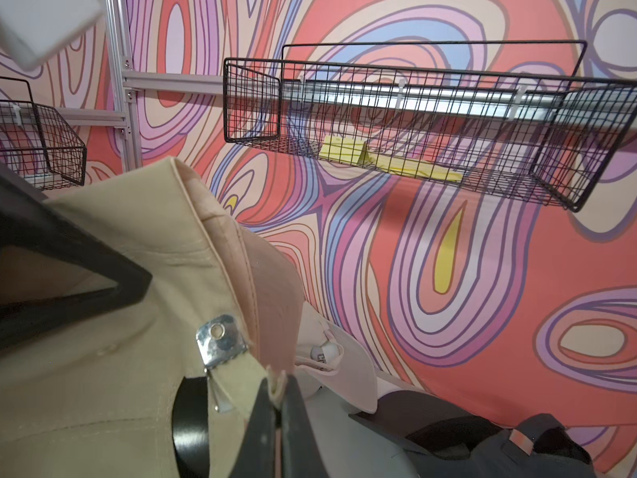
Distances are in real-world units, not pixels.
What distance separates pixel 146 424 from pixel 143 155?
0.711 meters

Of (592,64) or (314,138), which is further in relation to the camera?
(314,138)

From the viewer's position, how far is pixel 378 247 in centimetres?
51.2

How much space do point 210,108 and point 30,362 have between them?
556mm

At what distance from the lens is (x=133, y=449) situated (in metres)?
0.127

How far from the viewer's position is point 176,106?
0.581 meters

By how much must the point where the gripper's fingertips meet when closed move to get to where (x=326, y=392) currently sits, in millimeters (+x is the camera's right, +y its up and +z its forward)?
(24, -199, 379)

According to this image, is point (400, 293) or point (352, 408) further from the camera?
point (400, 293)

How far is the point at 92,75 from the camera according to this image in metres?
0.530

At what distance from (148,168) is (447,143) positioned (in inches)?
17.19

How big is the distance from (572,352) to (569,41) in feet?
1.281

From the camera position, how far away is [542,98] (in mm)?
347

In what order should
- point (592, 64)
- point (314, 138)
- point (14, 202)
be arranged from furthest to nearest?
1. point (314, 138)
2. point (592, 64)
3. point (14, 202)

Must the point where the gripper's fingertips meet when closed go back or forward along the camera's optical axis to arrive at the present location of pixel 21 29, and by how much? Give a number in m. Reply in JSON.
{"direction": "back", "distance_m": 0.028}

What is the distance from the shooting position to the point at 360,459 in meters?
0.391

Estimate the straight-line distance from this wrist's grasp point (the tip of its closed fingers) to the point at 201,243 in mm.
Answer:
67

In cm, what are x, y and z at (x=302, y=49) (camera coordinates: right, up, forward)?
(-3.0, 30.5, 46.1)

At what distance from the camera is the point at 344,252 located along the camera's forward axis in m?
0.538

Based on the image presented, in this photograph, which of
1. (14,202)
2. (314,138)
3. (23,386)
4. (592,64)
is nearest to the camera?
(14,202)

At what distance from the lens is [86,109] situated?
519 mm

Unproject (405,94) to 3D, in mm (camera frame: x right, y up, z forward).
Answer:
(116, 185, 387)

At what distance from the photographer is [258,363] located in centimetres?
10.6

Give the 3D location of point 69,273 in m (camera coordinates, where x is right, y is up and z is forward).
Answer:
(-0.117, -0.015, 0.110)

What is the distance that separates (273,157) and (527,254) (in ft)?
1.461

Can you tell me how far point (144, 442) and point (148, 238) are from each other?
0.102 m

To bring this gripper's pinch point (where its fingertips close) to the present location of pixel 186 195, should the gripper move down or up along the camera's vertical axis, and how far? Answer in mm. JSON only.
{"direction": "up", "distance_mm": 68}

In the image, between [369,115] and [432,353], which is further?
[432,353]
